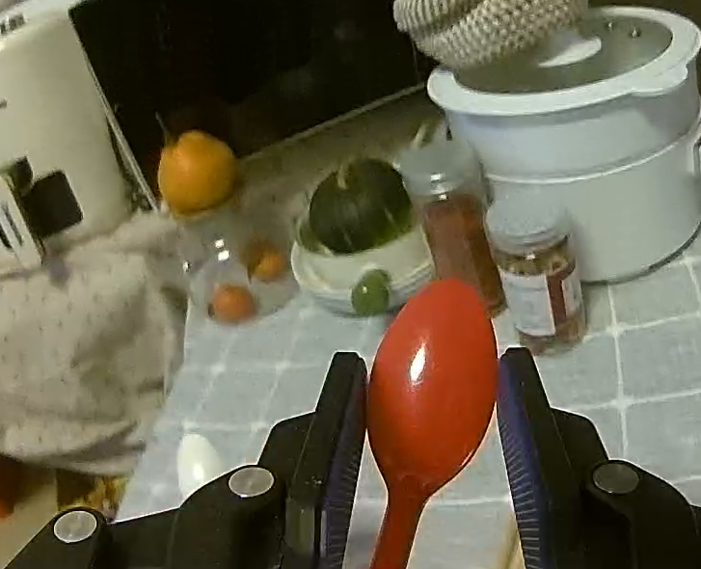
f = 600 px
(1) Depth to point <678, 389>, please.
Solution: Approx. 36.0cm
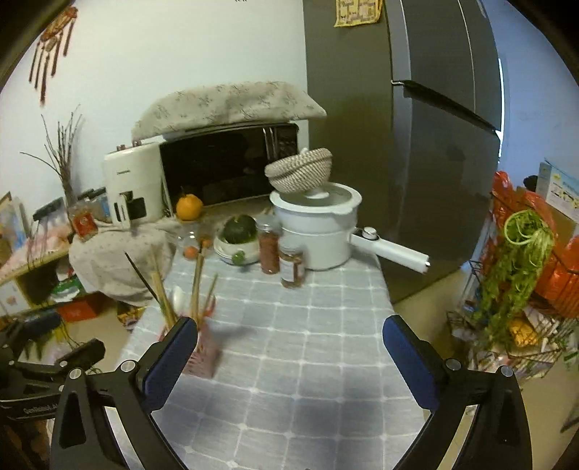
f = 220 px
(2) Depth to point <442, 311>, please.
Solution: Approx. 80.1cm
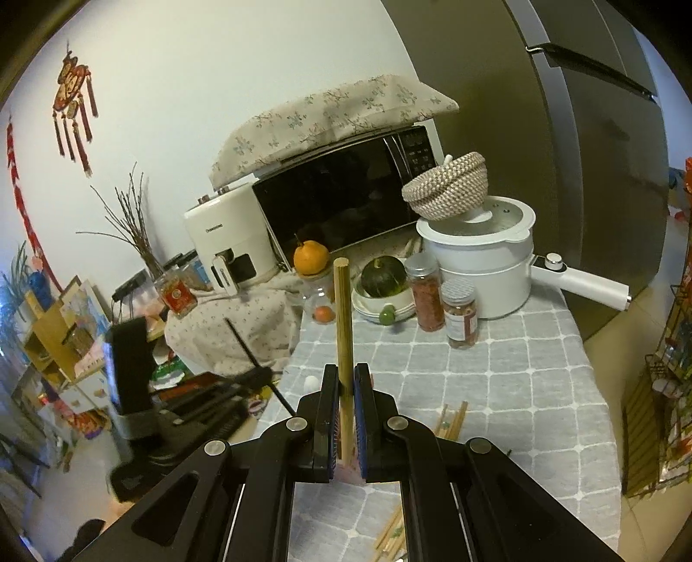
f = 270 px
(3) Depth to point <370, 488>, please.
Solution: Approx. 30.0cm
